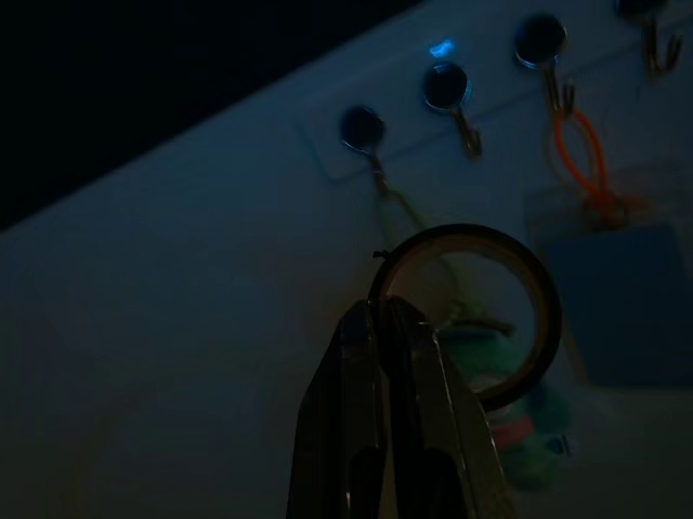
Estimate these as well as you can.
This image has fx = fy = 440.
### depth from camera for the surface at (602, 191)
Reply in plain English.
Around 196 mm.

### whether the surface at (274, 18) is farther from the viewer than the surface at (544, 313)
Reply YES or NO.
YES

### In the actual world, the surface at (431, 430) is how far from the surface at (544, 313)? Reply in plain English.
My estimate is 50 mm.

### Is the surface at (431, 430) less than 40 mm from the camera? Reply YES or NO.
NO

### Judging from the image, how far is the surface at (319, 162) from the surface at (274, 18)? Reply in plain English.
Around 66 mm, point to point.

### Tell me the distance between the camera and the surface at (489, 68). Reply in plain English.
Its depth is about 189 mm.

### At what distance from the camera does the surface at (421, 128) appear? Reply in plain English.
Estimated at 199 mm.

### Can you tell how far the surface at (319, 162) is from the camera? Reply in plain English.
It's 205 mm away.

